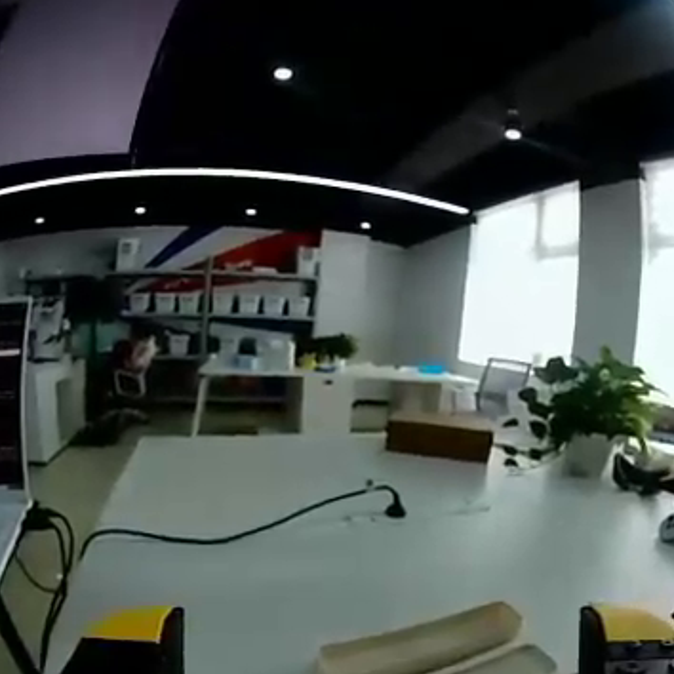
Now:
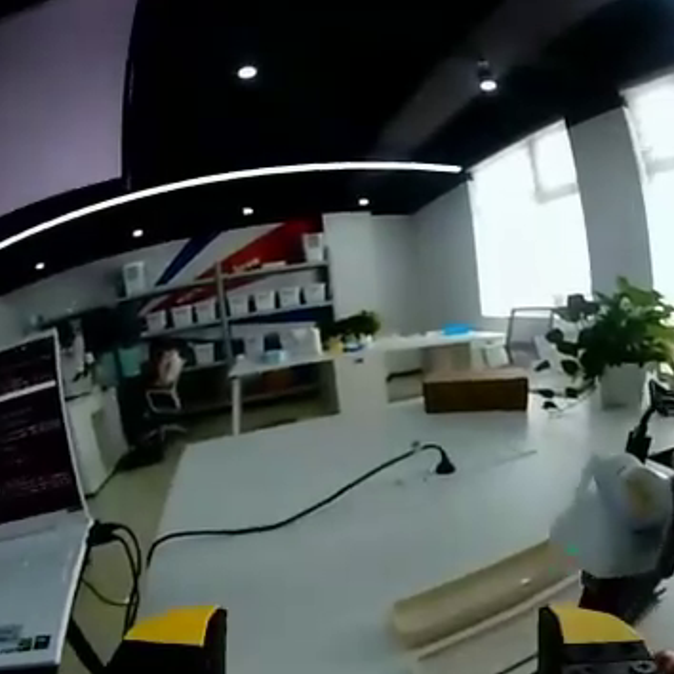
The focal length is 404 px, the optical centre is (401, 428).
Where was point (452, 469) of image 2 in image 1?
[402, 513]
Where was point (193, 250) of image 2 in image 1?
[189, 239]
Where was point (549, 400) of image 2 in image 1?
[511, 458]
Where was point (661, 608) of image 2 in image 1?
out of view
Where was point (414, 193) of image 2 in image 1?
[416, 226]
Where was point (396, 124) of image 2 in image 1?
[415, 156]
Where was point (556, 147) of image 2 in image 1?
[565, 207]
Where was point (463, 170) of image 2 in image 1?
[469, 213]
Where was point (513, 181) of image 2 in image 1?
[515, 233]
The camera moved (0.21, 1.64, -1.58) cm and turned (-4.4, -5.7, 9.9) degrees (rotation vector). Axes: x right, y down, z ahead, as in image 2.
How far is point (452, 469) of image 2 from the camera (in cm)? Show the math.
Same point in image 1: (402, 513)
Lens distortion: small
Without the rotation = (402, 513) rotated by (4.4, 5.7, -9.9) degrees = (454, 477)
Parallax in y = 477 − 469 = 8 px, too small to triangulate
Depth by eye ≈ 75.8 cm
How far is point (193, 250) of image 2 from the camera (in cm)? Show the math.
Same point in image 1: (189, 239)
Lens distortion: too large to triangulate
Depth by eye ≈ 479.9 cm
